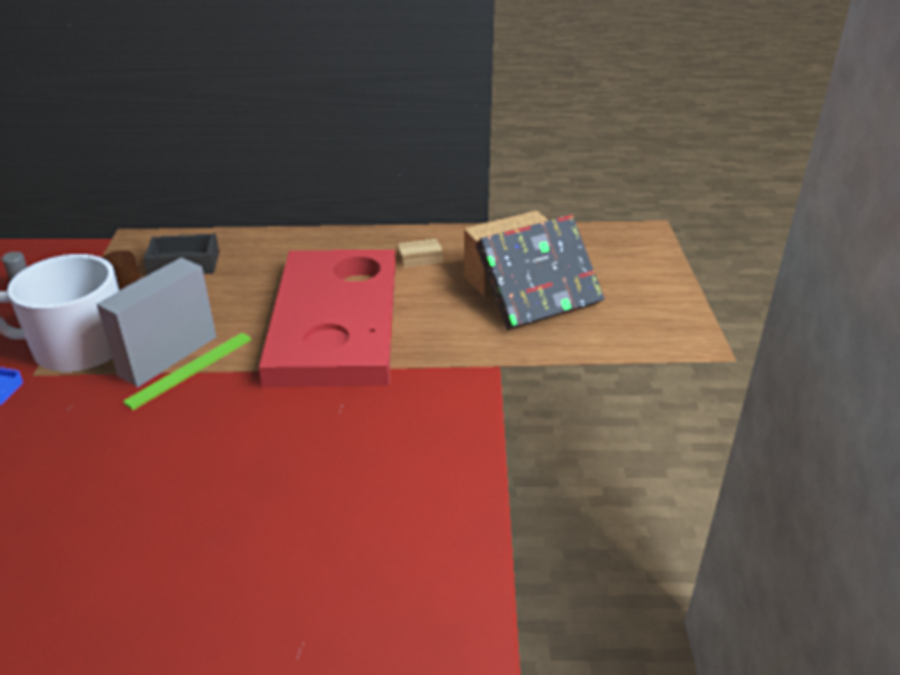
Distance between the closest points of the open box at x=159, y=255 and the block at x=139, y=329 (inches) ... 4.0
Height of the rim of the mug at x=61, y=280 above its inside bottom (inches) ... 2.6
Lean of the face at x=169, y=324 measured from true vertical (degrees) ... 0
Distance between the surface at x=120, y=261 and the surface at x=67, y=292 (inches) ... 2.9
